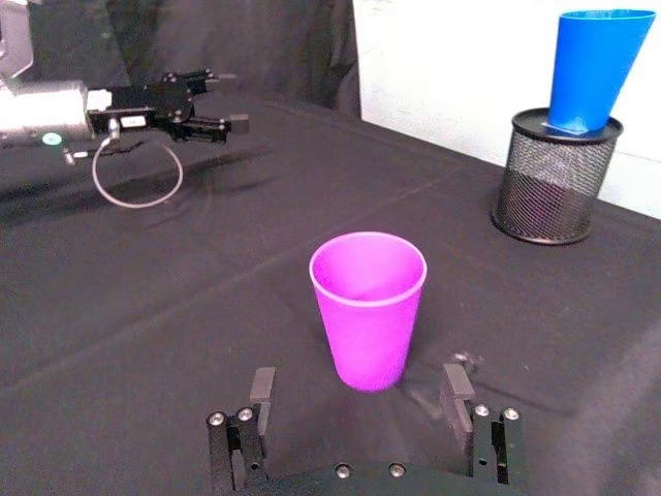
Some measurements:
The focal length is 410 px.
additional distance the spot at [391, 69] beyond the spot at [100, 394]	69.7 centimeters
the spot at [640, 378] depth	24.4 centimeters
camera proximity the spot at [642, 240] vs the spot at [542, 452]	The spot at [542, 452]
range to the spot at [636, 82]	57.1 centimeters
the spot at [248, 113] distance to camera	75.2 centimeters
